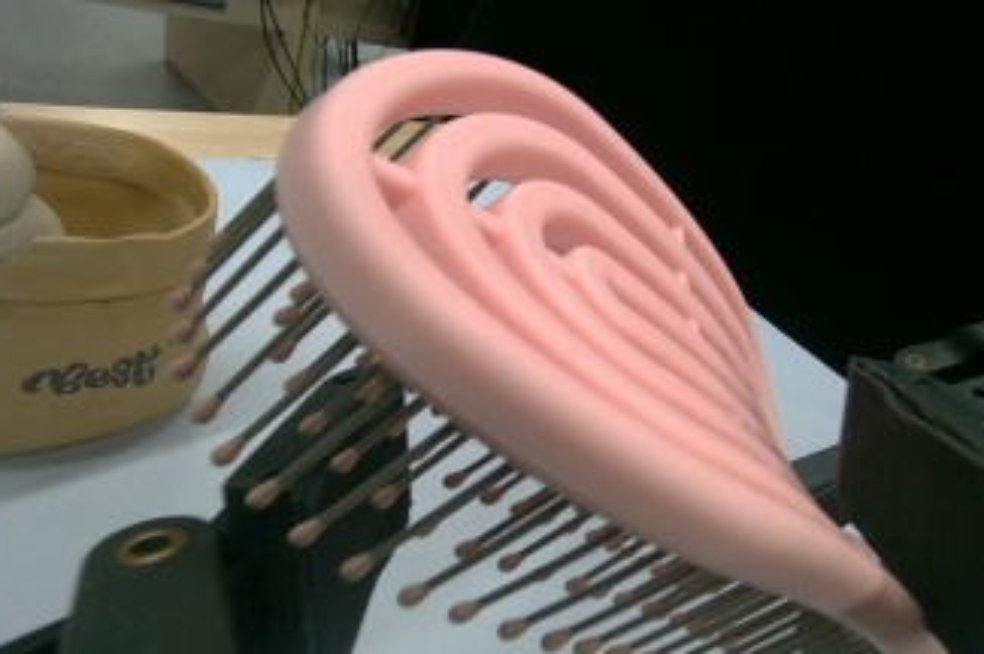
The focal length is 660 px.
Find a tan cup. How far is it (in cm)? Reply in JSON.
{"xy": [46, 355], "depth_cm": 17.7}
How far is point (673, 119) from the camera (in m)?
1.217
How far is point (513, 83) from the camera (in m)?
0.084
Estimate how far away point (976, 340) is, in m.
0.173
